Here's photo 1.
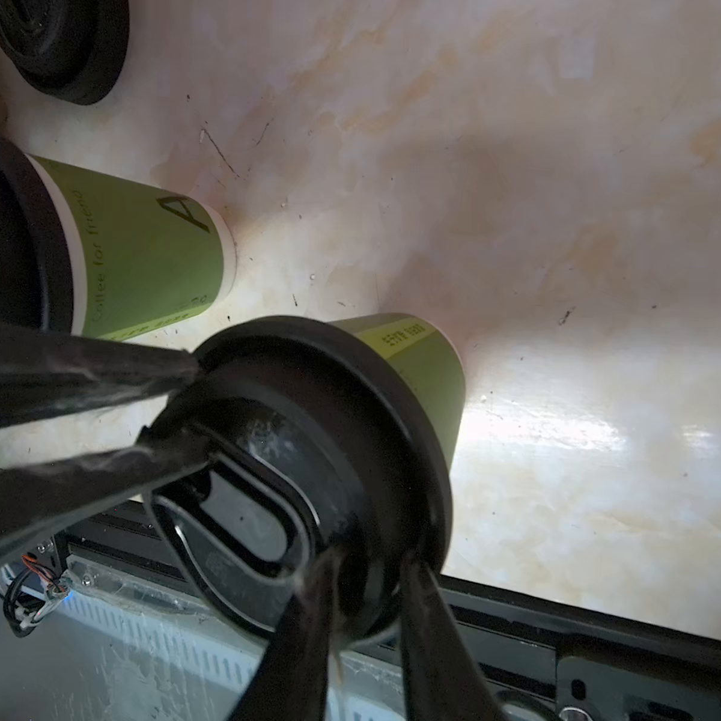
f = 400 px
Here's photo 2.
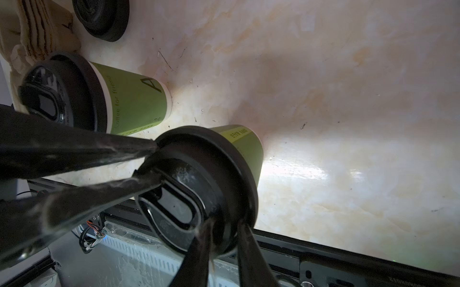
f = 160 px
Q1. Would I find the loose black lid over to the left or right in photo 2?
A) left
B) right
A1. A) left

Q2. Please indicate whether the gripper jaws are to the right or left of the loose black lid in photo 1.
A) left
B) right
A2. B) right

